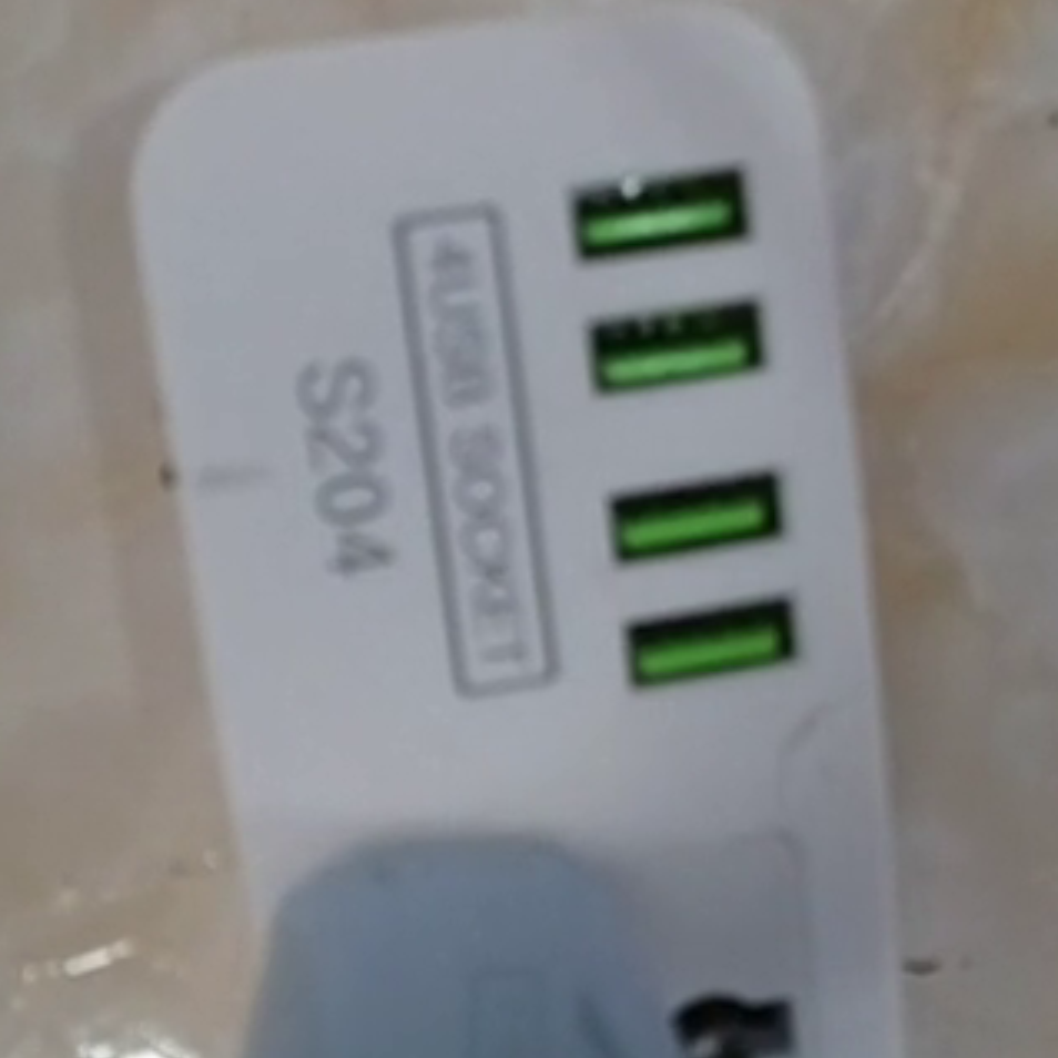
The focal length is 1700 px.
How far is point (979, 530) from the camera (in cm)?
14.0
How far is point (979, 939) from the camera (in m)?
0.145
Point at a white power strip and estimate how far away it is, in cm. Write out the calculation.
Pixel: (504, 377)
Edge pixels: (204, 643), (862, 569)
Apparent size = √((862 - 204)² + (643 - 569)²) = 662 px
Actual size ≈ 5.4 cm
Depth = focal length × actual size / apparent size = 1700 × 5.4 / 662 = 13.9 cm
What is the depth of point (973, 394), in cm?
13.9
